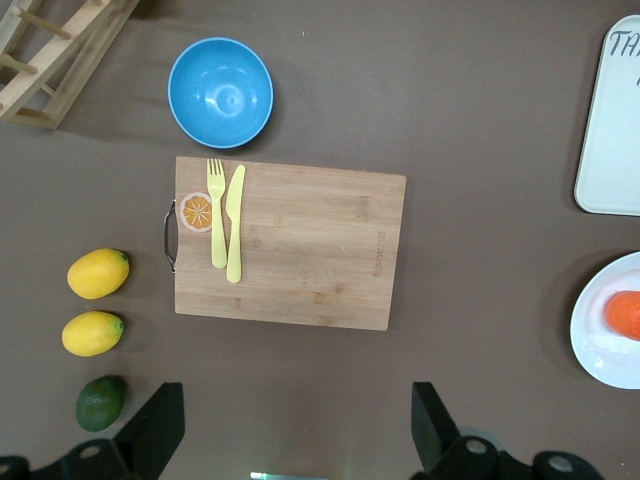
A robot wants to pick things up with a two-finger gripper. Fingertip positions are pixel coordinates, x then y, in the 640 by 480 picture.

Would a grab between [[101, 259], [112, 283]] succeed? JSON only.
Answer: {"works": false, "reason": "too_narrow"}

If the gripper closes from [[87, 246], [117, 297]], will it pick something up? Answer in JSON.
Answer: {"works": true}

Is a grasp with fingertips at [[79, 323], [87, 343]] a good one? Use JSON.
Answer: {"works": false, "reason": "too_narrow"}

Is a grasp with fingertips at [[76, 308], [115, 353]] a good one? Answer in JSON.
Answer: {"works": true}

